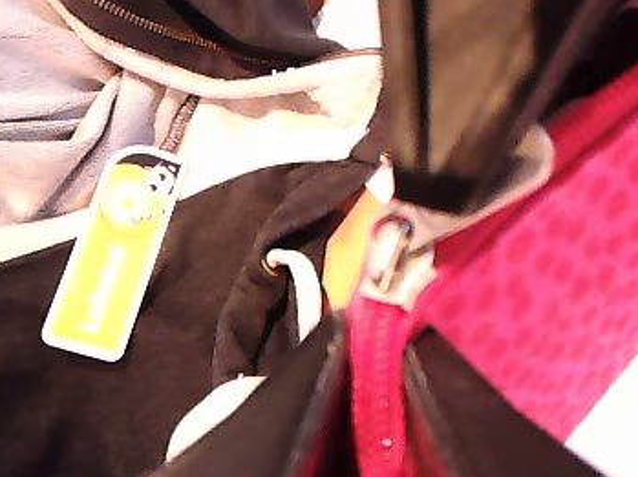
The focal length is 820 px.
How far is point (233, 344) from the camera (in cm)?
33.5
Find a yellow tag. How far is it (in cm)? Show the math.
Position in the image: (94, 313)
Edge pixels: (79, 352), (154, 150)
Apparent size = sqrt((154 - 79)^2 + (352 - 150)^2) = 215 px
True size ≈ 10.0 cm
Distance from the camera = focal length * true size / apparent size = 820 * 10.0 / 215 = 38.1 cm
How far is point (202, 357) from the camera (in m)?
0.362
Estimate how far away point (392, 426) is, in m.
0.108
